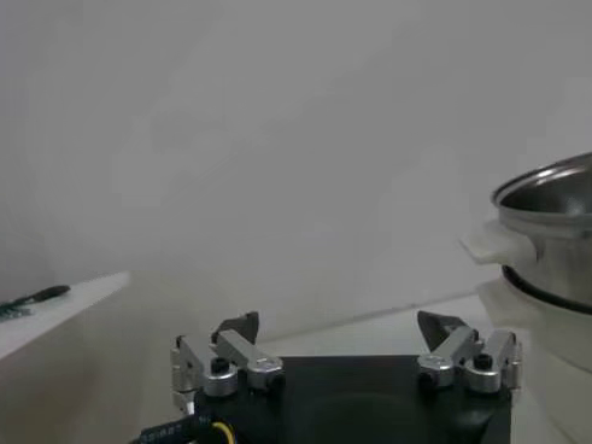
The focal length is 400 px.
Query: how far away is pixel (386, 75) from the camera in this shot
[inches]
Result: Its depth is about 24.8 in.
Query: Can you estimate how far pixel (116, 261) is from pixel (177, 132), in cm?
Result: Roughly 26.9 cm in a straight line.
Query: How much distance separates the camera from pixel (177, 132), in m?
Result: 0.690 m or so.
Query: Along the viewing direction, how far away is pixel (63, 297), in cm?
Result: Close to 60.5 cm.
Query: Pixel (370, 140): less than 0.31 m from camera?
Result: No
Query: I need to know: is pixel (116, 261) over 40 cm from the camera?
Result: Yes
